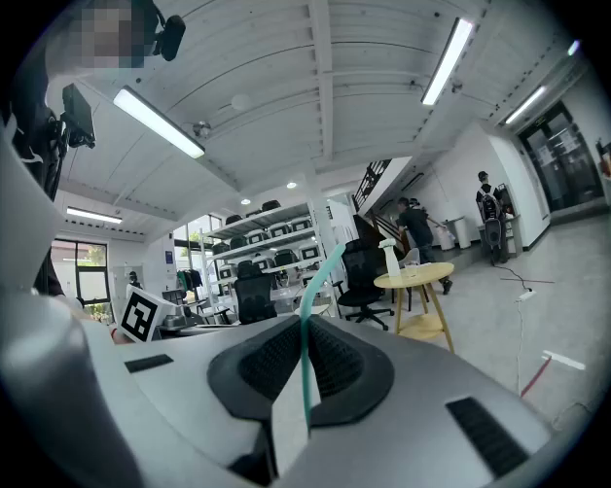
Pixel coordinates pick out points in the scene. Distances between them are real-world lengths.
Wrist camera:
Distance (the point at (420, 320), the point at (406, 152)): 326 cm
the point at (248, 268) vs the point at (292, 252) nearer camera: The point at (248, 268)
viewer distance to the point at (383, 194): 492 cm
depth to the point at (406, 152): 248 cm
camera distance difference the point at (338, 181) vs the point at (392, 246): 732 cm
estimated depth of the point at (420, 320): 99 cm
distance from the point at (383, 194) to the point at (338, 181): 413 cm
